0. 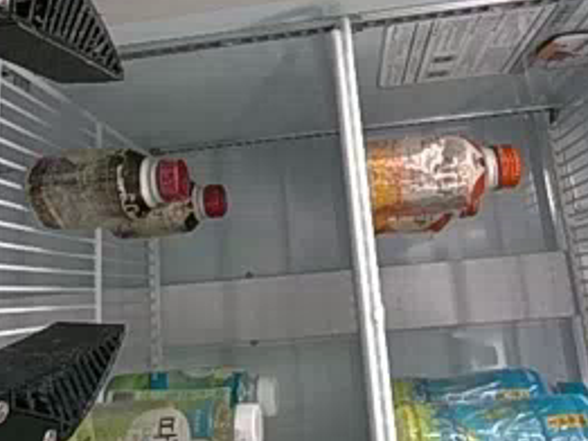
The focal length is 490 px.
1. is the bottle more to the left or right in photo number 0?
Left
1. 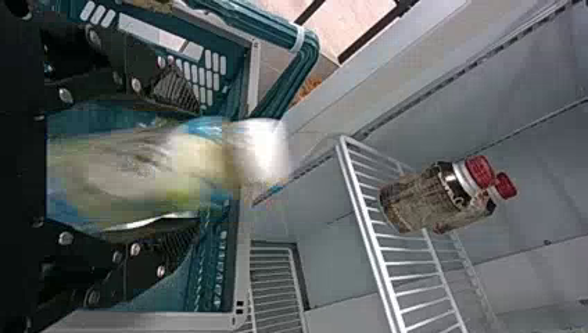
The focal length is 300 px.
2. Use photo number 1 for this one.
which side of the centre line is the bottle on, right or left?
Right
